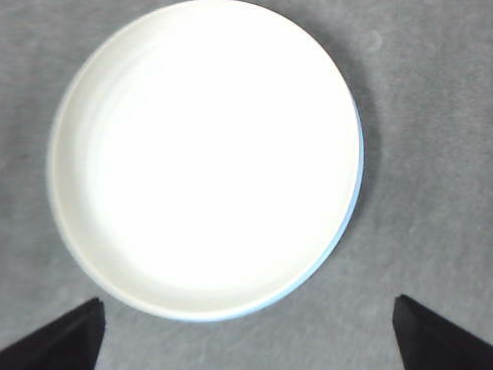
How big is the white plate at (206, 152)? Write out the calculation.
Physical span ≈ 21.6 cm
Opposite edges: (205, 0), (205, 320)
Span in the image = 320 − 0 = 320 px
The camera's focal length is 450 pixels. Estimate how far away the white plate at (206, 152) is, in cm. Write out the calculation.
Depth = focal length × physical span ÷ span in the image = 450 × 21.6 ÷ 320 = 30.4 cm
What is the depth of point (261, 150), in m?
0.31
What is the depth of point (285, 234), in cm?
29.2
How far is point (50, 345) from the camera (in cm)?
9.5
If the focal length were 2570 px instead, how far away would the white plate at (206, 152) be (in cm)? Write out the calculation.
Depth = focal length × physical span ÷ span in the image = 2570 × 21.6 ÷ 320 = 173.5 cm
